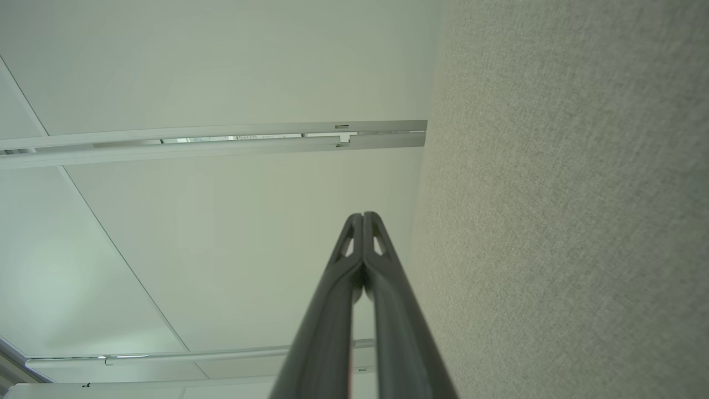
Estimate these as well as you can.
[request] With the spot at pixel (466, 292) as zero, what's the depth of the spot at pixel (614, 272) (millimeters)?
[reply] -144
